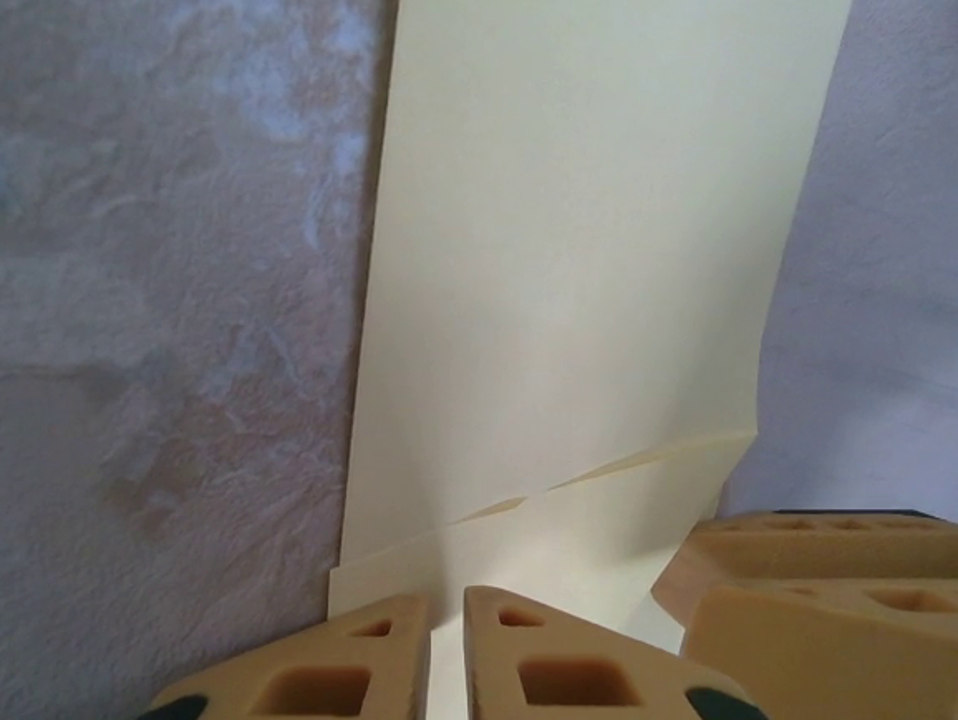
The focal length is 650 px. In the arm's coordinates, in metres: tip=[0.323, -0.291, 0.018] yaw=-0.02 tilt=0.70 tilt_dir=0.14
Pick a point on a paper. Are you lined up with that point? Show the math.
Paper: at (597, 151)
Going straight down, the gripper lands at: (434, 612)
Error right in the image ≈ 0.026 m
Error up in the image ≈ 0.064 m
Image right, in the arm's axes = (cos(yaw), sin(yaw)) = (cos(-0.02), sin(-0.02)) = (1.000, -0.020)
Image up, in the arm's axes = (-sin(yaw), cos(yaw)) = (0.020, 1.000)
Move = error right × image right + error up × image up = 0.026 × (1.000, -0.020) + 0.064 × (0.020, 1.000) = (0.027, 0.063) m
Target = tip + move = (0.323, -0.291) + (0.027, 0.063) = (0.350, -0.228) m
Length of the move = √(0.027² + 0.063²) = 0.069 m
Lined up (within 0.02 m)? 0.069 ≥ 0.02, so no
